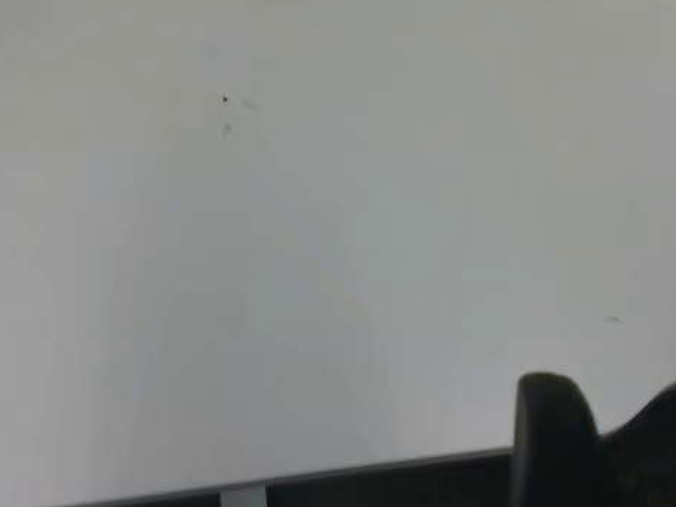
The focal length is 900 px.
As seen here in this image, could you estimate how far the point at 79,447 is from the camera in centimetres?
47.6

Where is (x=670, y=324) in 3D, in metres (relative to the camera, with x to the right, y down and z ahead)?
(0.182, 0.039, 0.487)

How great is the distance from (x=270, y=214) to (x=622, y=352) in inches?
8.38

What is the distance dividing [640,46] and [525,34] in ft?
0.238

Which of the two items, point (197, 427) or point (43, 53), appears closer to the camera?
point (197, 427)

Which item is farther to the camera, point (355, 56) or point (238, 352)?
point (355, 56)

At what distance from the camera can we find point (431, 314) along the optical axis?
1.629 ft

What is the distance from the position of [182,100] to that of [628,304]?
0.295 m

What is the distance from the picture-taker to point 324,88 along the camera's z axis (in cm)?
56.4

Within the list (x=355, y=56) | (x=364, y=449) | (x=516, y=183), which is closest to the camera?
(x=364, y=449)

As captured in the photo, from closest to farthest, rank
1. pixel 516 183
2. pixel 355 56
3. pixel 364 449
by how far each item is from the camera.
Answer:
1. pixel 364 449
2. pixel 516 183
3. pixel 355 56

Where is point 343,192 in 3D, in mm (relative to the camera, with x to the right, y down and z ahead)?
(3, -36, 532)

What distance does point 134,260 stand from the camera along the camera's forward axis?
521 mm

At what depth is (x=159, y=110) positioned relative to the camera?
1.848 feet

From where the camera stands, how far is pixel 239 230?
0.525 m

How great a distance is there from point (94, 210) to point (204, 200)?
64mm

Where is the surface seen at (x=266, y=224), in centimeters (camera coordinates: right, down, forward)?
(-4.2, -1.7, 52.6)

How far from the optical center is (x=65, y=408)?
1.595 feet

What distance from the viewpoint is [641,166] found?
529 millimetres

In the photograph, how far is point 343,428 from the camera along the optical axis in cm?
47.2

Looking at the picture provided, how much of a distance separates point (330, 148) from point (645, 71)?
8.07 inches

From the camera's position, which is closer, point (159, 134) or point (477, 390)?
point (477, 390)

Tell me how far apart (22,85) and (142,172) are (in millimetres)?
103
